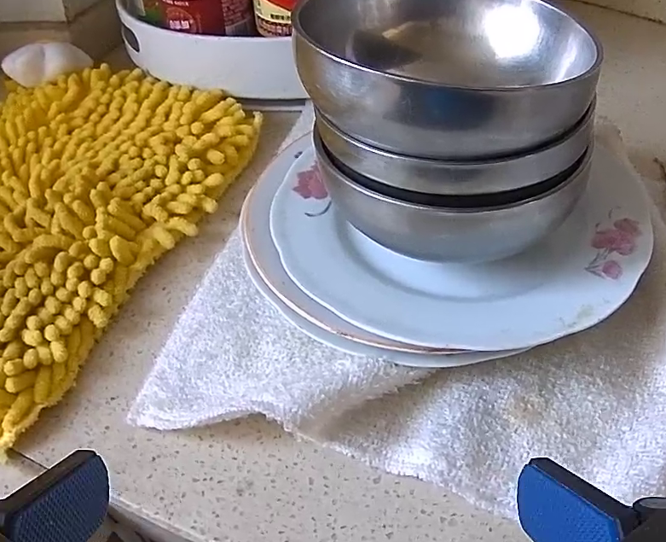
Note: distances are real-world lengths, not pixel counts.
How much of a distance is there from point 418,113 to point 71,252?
19.7 centimetres

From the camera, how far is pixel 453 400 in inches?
9.75

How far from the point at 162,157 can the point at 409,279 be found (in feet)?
0.573

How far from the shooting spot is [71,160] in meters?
0.369

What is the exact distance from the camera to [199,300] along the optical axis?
292 millimetres

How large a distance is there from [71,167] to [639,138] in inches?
14.33

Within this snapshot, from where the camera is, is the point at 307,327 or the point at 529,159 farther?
the point at 307,327

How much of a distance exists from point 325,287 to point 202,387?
0.217ft

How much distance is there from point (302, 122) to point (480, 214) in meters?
0.197

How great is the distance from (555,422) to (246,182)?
0.214 m

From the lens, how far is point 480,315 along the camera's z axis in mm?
244

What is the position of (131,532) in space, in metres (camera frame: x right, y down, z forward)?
(-0.084, 0.108, 0.241)

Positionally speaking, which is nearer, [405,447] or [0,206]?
[405,447]

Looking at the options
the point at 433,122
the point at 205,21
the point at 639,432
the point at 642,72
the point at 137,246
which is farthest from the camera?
the point at 642,72

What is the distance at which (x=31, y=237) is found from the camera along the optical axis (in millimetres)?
324

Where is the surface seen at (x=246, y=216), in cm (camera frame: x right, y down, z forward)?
(-4.1, -2.6, 30.5)

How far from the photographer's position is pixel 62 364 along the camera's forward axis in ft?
0.874

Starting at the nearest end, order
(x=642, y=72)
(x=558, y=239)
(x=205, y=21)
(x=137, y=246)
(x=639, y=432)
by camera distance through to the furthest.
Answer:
(x=639, y=432), (x=558, y=239), (x=137, y=246), (x=205, y=21), (x=642, y=72)

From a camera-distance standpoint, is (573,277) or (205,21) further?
(205,21)

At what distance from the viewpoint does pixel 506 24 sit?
24.7 centimetres

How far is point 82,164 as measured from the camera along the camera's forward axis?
1.187ft

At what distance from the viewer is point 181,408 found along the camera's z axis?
0.251 meters

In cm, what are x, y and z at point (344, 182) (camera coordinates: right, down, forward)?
(0.4, -3.3, 23.3)
